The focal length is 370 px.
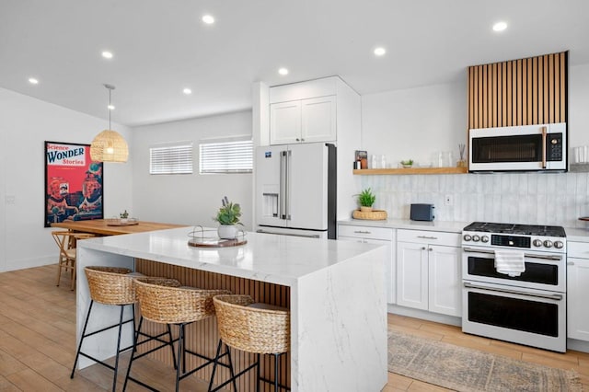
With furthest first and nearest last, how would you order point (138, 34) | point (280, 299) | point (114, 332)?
point (138, 34), point (114, 332), point (280, 299)

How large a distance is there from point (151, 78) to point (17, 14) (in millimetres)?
1474

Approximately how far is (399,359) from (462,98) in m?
2.82

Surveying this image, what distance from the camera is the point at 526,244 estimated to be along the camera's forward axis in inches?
124

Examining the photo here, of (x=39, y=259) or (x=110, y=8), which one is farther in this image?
(x=39, y=259)

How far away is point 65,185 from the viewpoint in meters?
6.44

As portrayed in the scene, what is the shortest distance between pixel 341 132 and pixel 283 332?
2922mm

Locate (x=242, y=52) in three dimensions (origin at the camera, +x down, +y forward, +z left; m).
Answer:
(-1.48, 3.88, 0.54)

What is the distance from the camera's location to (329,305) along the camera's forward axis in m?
1.85

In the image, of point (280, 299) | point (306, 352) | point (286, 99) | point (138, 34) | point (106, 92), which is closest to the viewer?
point (306, 352)

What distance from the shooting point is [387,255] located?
3.95 metres

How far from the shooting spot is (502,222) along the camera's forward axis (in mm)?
3904

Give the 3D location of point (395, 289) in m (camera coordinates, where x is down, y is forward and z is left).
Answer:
(0.98, 3.93, -1.06)

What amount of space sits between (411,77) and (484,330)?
2.66 metres

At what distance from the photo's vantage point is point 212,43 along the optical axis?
3742mm

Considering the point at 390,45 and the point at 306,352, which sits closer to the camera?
the point at 306,352

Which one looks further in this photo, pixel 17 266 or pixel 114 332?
pixel 17 266

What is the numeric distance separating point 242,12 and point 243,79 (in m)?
1.38

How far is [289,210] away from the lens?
417 centimetres

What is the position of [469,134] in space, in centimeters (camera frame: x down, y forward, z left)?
(-60, 368, -172)

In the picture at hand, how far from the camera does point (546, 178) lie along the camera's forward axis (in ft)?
12.1

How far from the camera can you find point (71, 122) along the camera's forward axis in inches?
256

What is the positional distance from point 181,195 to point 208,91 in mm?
2318
